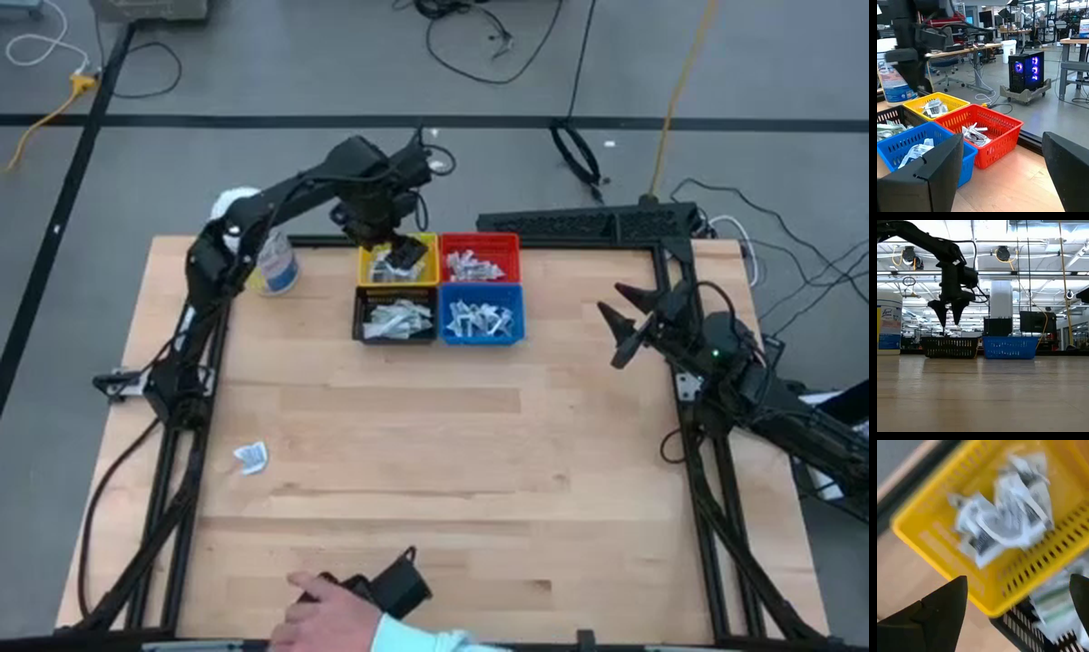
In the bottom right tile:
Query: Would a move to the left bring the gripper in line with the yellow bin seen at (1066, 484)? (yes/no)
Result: no
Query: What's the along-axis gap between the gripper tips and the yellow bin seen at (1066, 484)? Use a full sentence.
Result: In the gripper's forward direction, the gap from the tips to the yellow bin seen at (1066, 484) measures 9.4 cm.
